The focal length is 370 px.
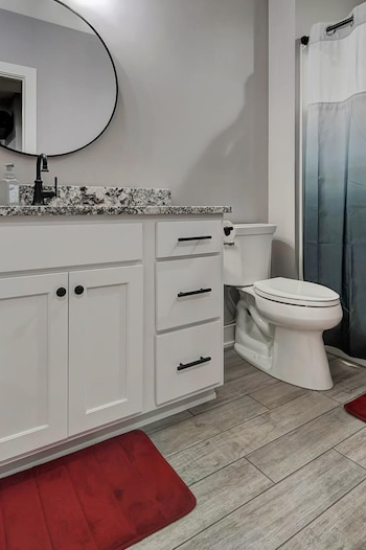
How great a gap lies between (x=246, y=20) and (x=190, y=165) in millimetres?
999

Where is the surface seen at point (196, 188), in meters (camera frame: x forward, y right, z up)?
(1.96, 0.08, 0.49)

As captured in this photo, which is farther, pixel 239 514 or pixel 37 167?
pixel 37 167

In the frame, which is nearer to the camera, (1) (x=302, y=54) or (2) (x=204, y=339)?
(2) (x=204, y=339)

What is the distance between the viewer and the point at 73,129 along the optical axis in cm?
155

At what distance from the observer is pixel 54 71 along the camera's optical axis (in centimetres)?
147

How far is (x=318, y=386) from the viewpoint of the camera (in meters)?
1.78

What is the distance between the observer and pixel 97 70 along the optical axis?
61.3 inches

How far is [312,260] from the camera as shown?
7.03 feet

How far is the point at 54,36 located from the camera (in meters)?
1.44

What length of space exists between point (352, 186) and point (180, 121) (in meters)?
0.99

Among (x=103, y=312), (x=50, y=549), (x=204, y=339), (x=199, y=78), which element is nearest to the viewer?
(x=50, y=549)

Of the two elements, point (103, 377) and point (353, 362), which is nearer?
point (103, 377)

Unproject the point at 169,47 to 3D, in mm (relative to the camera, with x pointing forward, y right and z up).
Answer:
(1746, -68, 1201)

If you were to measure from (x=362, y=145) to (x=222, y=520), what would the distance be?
1733 millimetres

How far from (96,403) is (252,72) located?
1955 mm

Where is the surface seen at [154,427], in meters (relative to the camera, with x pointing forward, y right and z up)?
(1.55, -0.11, -0.56)

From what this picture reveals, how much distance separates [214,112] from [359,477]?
175 centimetres

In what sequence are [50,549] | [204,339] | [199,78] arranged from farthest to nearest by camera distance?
[199,78], [204,339], [50,549]

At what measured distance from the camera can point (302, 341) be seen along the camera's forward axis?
69.9 inches

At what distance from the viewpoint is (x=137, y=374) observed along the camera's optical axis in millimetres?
1399

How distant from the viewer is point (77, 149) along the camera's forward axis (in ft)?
5.15

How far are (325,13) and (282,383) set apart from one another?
7.31ft
